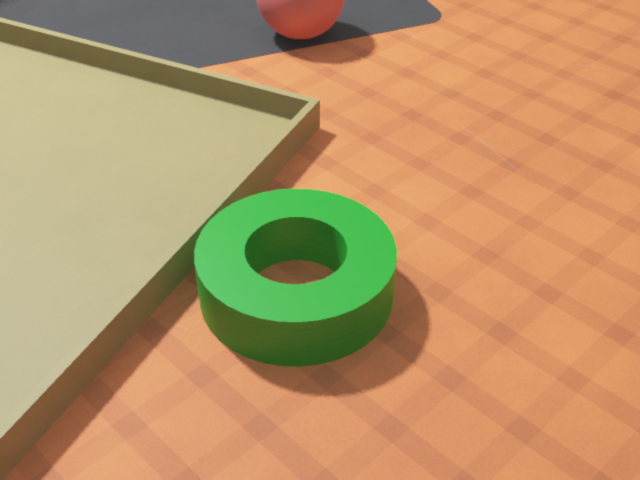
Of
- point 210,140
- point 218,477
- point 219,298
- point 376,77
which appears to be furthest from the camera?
point 376,77

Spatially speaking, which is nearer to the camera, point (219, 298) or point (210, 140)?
point (219, 298)

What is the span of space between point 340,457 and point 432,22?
0.265 m

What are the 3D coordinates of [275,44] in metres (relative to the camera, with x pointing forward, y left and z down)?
(0.400, 0.022, -0.095)

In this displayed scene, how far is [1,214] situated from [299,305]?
125 mm

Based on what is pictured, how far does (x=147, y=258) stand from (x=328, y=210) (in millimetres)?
63

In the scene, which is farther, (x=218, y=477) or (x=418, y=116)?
(x=418, y=116)

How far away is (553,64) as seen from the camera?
1.269 feet

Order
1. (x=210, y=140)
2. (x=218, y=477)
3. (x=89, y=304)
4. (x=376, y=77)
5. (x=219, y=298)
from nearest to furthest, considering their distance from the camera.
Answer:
(x=218, y=477)
(x=219, y=298)
(x=89, y=304)
(x=210, y=140)
(x=376, y=77)

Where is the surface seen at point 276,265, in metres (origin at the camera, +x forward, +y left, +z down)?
(0.279, 0.015, 0.009)

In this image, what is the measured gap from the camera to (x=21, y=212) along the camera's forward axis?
0.967 ft

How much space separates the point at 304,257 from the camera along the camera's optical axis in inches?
11.02

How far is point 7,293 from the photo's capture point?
0.864 ft

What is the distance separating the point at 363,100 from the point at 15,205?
0.497ft

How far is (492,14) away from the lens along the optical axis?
0.427 metres

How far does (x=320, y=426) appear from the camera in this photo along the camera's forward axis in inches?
8.99

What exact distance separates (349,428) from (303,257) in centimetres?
7.1

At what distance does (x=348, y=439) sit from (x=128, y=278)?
9.3 centimetres

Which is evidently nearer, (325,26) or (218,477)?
(218,477)

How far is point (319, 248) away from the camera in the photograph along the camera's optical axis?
0.275 metres

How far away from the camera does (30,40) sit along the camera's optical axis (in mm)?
386

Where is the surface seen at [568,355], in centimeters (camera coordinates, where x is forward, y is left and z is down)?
(24.9, -7.5, 3.5)

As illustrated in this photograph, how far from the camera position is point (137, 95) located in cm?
35.7
